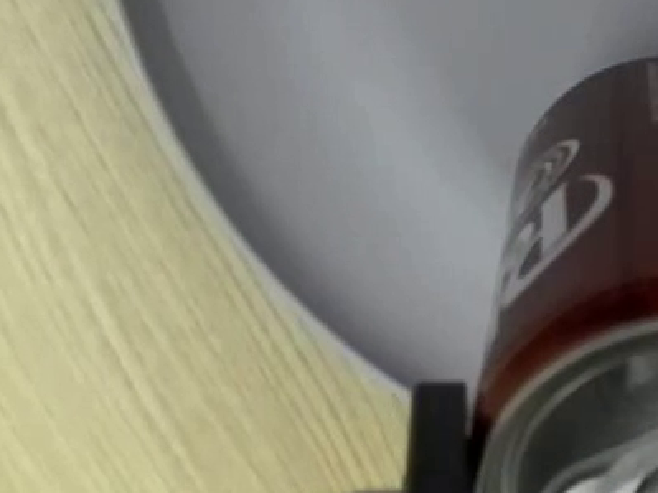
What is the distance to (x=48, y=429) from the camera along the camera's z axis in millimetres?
311

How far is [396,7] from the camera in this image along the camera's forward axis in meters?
0.248

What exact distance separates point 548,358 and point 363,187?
12.4 centimetres

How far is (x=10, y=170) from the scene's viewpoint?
28.6 cm

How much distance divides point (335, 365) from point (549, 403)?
0.481ft

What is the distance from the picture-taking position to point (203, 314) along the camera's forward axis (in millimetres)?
289

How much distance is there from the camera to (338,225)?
0.264 meters

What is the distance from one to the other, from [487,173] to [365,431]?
0.074 m

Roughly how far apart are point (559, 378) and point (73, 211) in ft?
0.562

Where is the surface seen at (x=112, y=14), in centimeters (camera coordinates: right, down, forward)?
(-4.5, -4.9, 26.6)

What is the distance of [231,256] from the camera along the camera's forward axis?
11.09 inches

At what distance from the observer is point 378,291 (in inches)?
10.46

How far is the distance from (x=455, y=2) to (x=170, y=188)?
79 mm

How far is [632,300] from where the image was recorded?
5.53 inches

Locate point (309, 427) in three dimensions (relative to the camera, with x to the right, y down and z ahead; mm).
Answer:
(-5, 44, 293)

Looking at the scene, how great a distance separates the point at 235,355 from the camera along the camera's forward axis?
0.954ft

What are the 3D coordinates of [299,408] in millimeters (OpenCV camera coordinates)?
(-7, 39, 292)

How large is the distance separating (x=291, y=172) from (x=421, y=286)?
0.038m
